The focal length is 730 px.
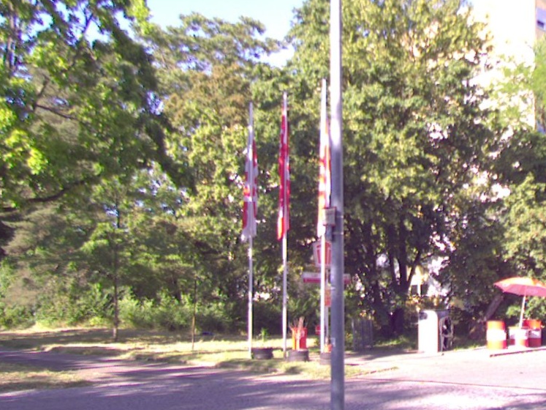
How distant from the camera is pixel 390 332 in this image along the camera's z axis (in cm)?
2683

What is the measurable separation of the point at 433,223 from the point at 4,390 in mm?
13410

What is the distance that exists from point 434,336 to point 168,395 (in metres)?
9.14

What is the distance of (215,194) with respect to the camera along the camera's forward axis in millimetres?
41497

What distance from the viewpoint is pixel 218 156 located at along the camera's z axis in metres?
45.8

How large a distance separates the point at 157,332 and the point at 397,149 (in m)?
24.9

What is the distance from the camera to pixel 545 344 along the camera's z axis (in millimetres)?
22221

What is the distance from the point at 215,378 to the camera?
17.9 m

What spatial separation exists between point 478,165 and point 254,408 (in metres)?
15.2

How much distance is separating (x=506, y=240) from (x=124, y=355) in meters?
14.8

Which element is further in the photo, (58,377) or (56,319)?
(56,319)

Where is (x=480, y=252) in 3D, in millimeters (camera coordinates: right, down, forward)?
(7240, 1556, 24787)

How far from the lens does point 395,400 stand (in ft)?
40.1

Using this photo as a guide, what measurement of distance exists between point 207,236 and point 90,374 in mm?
21217

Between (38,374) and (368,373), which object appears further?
(38,374)

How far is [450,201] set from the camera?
24.0m

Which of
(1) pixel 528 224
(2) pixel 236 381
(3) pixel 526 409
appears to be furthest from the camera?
(1) pixel 528 224

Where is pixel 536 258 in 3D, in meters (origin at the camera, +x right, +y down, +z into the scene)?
(8.72, 1.63, 23.14)

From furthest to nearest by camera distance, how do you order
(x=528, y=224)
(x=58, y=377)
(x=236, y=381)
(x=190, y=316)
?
1. (x=190, y=316)
2. (x=528, y=224)
3. (x=58, y=377)
4. (x=236, y=381)

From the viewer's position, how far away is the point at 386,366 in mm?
18830

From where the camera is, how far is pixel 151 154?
21.4 metres

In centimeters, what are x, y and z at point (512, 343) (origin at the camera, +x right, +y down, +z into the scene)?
(823, 456, 2400)
